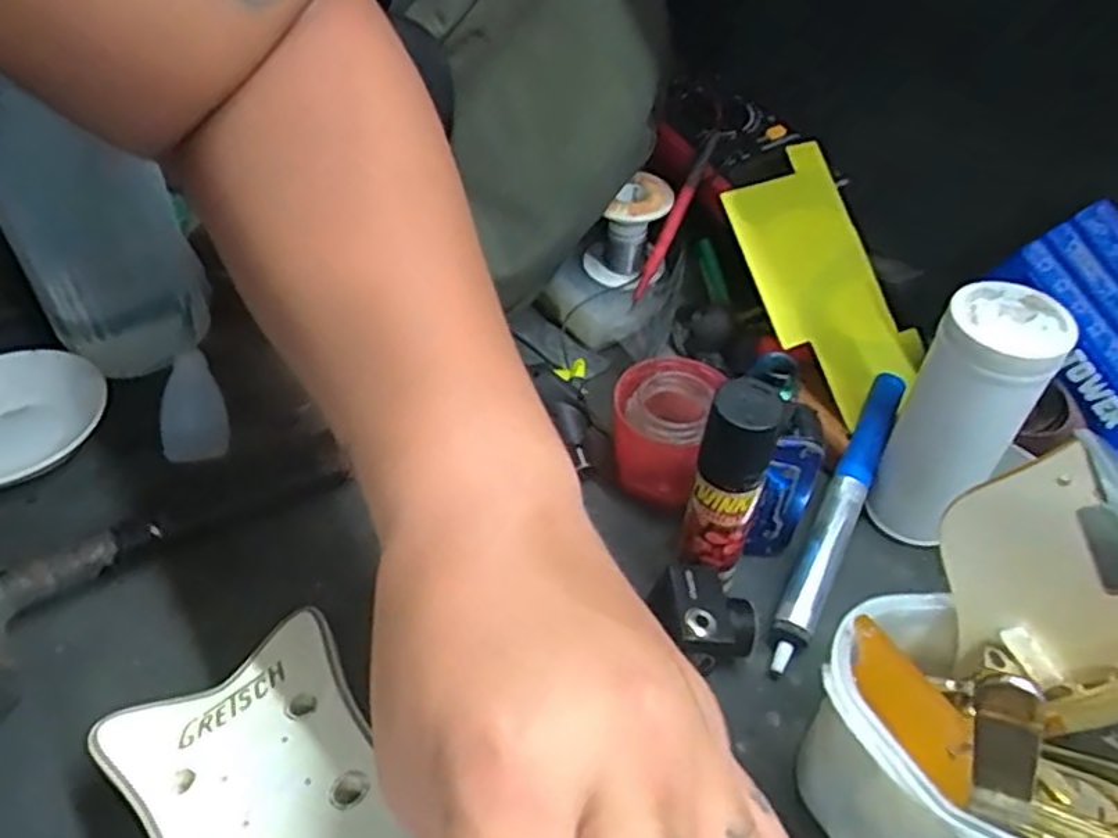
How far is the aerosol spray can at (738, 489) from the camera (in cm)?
35.2
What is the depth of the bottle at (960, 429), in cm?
38.3
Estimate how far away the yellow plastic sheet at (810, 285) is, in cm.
45.6
